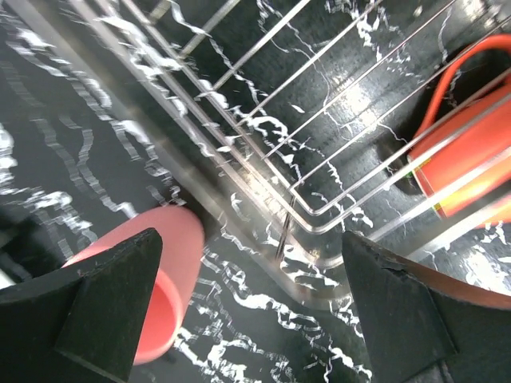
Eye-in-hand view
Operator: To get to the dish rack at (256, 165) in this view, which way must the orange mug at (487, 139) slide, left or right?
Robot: left
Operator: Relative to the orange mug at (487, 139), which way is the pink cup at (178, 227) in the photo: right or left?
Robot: left
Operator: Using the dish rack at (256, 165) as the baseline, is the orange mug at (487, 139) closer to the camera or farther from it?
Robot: closer
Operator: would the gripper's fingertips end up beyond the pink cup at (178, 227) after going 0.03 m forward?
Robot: nope
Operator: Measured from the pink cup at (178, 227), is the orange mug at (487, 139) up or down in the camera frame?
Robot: up
